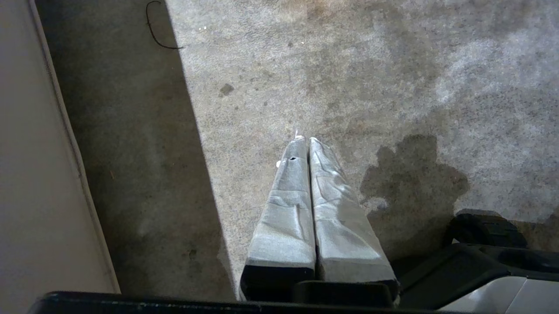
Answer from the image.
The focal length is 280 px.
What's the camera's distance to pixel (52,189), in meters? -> 0.338 m.
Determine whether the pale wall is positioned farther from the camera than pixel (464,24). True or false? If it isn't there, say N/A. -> False.
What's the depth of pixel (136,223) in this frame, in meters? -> 0.561 m.
